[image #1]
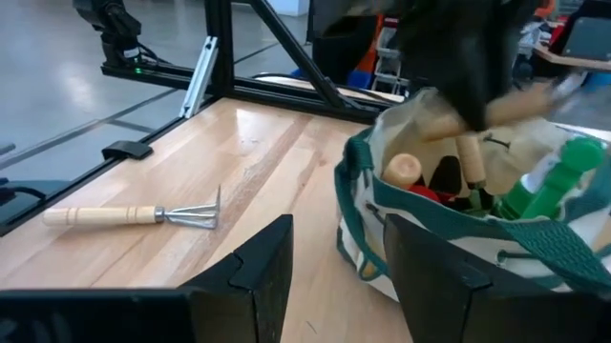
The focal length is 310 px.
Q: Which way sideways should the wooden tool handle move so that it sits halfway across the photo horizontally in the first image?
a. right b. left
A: a.
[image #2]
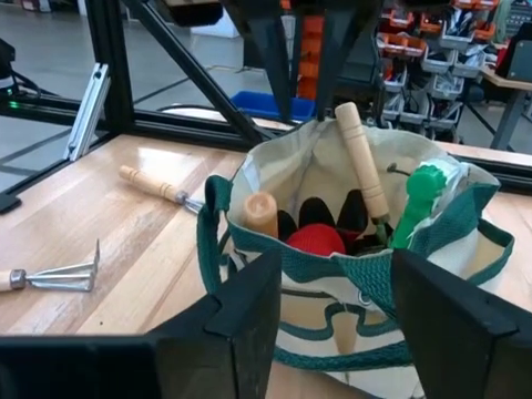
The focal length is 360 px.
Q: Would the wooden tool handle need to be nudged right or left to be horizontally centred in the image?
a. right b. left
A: a.
